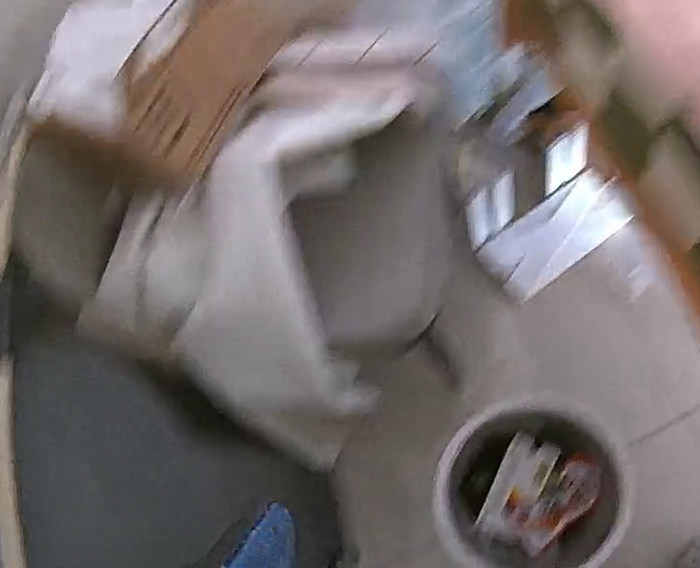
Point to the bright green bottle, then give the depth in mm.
I can't tell, because I don't see any bright green bottle.
